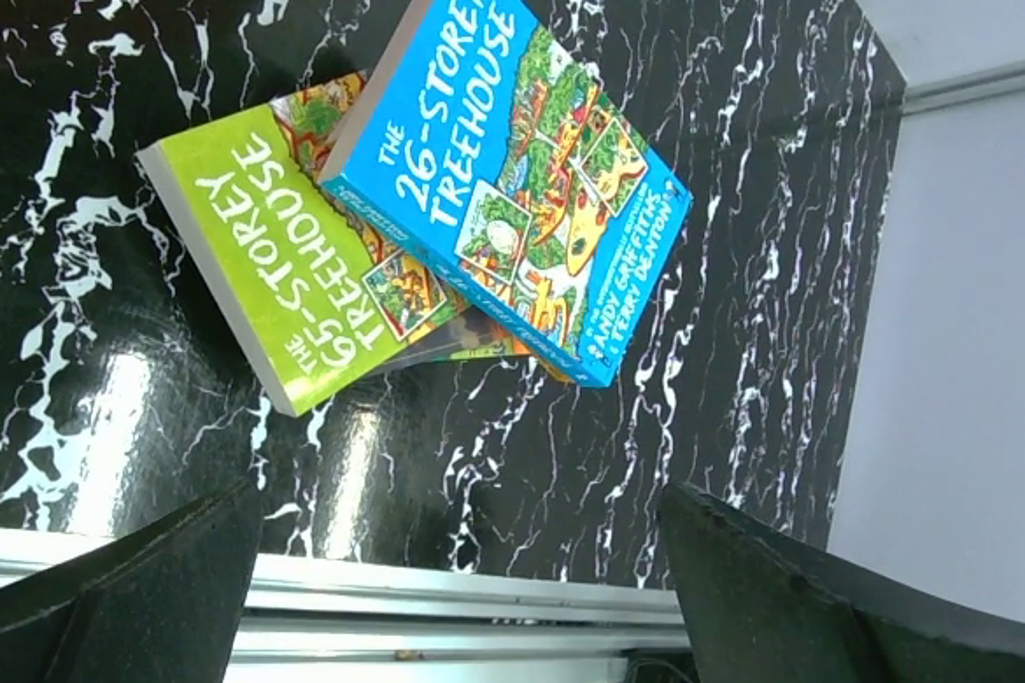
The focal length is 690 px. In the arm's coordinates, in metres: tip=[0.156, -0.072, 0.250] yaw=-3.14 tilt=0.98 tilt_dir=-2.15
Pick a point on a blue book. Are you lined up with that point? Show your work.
Blue book: at (484, 149)
Going straight down, the gripper lands at: (154, 389)
Gap right in the image ≈ 0.118 m
Gap up in the image ≈ 0.116 m
Image right, in the arm's axes = (cos(yaw), sin(yaw)) = (cos(-3.14), sin(-3.14)) = (-1.000, -0.002)
Image up, in the arm's axes = (-sin(yaw), cos(yaw)) = (0.002, -1.000)
Move = gap right × image right + gap up × image up = 0.118 × (-1.000, -0.002) + 0.116 × (0.002, -1.000) = (-0.118, -0.116) m
Target = tip + move = (0.156, -0.072) + (-0.118, -0.116) = (0.038, -0.188) m
Distance to move = √((-0.118)² + (-0.116)²) = 0.165 m
Lined up (within 0.02 m)? 0.165 ≥ 0.02, so no
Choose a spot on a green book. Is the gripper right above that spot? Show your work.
Green book: at (321, 298)
Going straight down, the gripper lands at: (154, 389)
Gap right in the image ≈ 0.057 m
Gap up in the image ≈ 0.045 m
Image right, in the arm's axes = (cos(yaw), sin(yaw)) = (cos(-3.14), sin(-3.14)) = (-1.000, -0.002)
Image up, in the arm's axes = (-sin(yaw), cos(yaw)) = (0.002, -1.000)
Move = gap right × image right + gap up × image up = 0.057 × (-1.000, -0.002) + 0.045 × (0.002, -1.000) = (-0.057, -0.045) m
Target = tip + move = (0.156, -0.072) + (-0.057, -0.045) = (0.099, -0.117) m
Distance to move = √((-0.057)² + (-0.045)²) = 0.073 m
Lined up (within 0.02 m)? 0.073 ≥ 0.02, so no
